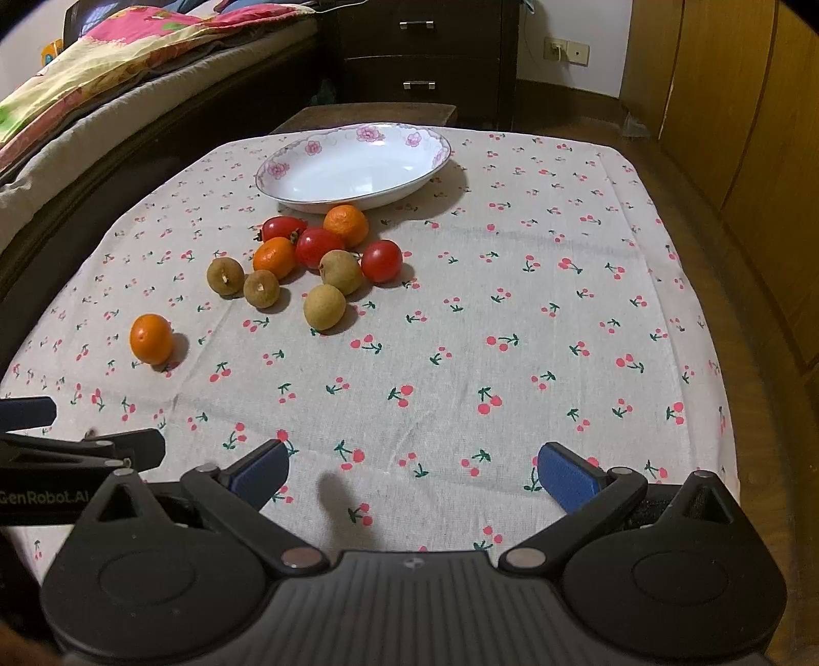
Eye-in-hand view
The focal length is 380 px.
Tell me how wide the tan round fruit at pixel (325, 304) is. (Unit: cm) Tell me briefly.
Answer:
Around 2.7 cm across.
From where the camera stands, is the red tomato at pixel (382, 259) or the plate closer? Tell me briefly.
Answer:
The red tomato, I think.
Tell me the width of the red tomato at pixel (382, 259) in the real world. (Unit: cm) Tell me briefly.
Answer:
The red tomato at pixel (382, 259): about 2.8 cm.
